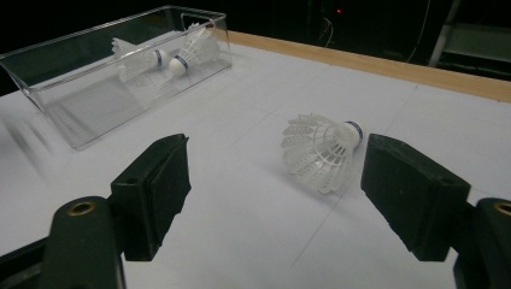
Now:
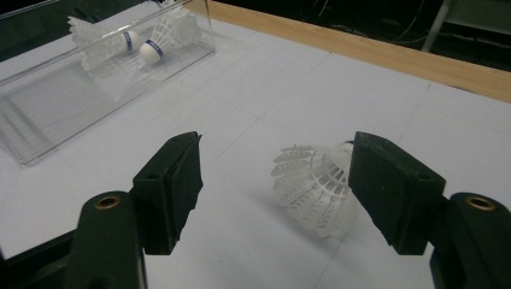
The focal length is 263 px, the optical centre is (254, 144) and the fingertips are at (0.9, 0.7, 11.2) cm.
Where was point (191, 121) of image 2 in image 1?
[212, 116]
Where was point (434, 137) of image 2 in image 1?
[421, 124]
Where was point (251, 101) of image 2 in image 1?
[263, 101]
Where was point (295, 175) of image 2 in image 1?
[301, 148]
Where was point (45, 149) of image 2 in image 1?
[90, 138]
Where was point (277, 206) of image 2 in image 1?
[286, 174]
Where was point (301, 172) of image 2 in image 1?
[306, 146]
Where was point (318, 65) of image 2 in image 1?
[320, 74]
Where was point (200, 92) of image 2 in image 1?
[219, 96]
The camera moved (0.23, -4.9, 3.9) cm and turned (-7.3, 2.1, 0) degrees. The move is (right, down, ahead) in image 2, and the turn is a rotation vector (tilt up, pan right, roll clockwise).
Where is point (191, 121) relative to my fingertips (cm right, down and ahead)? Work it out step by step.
Same point in image 1: (212, 116)
Lens distortion: small
Corrected for the turn = (212, 116) rotated by (7.3, -2.1, 0) degrees = (201, 81)
Disparity in y = 81 − 121 = -40 px
Pixels from centre = 81 − 144 = -63 px
Depth = (focal length × move down − pixels from centre × move ahead) ÷ disparity = (263 × (-4.9) − (-63) × 3.9) ÷ (-40) = (-1288.7 − (-245.7)) ÷ (-40) = -1043 ÷ (-40) = 26.1 cm
Right of the camera = (x − centre x) × depth ÷ focal length = (191 − 254) × 26.1 ÷ 263 = -6.3 cm
Down from the camera = (y − centre y) × depth ÷ focal length = (121 − 144) × 26.1 ÷ 263 = -2.3 cm
Offset = (right, down, depth) − fingertips = (-6.3, -2.3, 26.1) − (0.9, 0.7, 11.2) = (-7.2, -3.0, 14.9) cm
Between the fingers? no
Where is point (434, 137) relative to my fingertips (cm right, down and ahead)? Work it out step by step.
Same point in image 1: (421, 124)
Lens distortion: small
Corrected for the turn = (421, 124) rotated by (7.3, -2.1, 0) degrees = (411, 91)
Disparity in y = 91 − 137 = -46 px
Pixels from centre = 91 − 144 = -53 px
Depth = (focal length × move down − pixels from centre × move ahead) ÷ disparity = (263 × (-4.9) − (-53) × 3.9) ÷ (-46) = (-1288.7 − (-206.7)) ÷ (-46) = -1082 ÷ (-46) = 23.5 cm
Right of the camera = (x − centre x) × depth ÷ focal length = (434 − 254) × 23.5 ÷ 263 = 16.1 cm
Down from the camera = (y − centre y) × depth ÷ focal length = (137 − 144) × 23.5 ÷ 263 = -0.6 cm
Offset = (right, down, depth) − fingertips = (16.1, -0.6, 23.5) − (0.9, 0.7, 11.2) = (15.2, -1.3, 12.3) cm
Between the fingers? no
